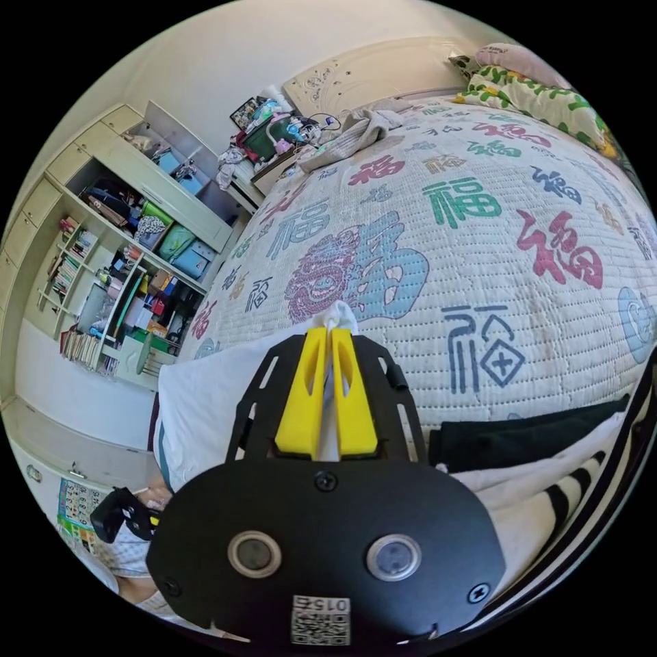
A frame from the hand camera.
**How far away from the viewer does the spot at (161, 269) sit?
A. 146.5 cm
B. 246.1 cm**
A

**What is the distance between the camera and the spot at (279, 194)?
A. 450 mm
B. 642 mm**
B

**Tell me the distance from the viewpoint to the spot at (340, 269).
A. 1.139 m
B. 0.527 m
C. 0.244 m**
C

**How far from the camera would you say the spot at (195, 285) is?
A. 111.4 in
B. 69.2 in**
B

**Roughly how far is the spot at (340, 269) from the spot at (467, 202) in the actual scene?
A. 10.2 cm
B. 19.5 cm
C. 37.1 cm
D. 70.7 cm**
B

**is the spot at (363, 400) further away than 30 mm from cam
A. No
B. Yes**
B

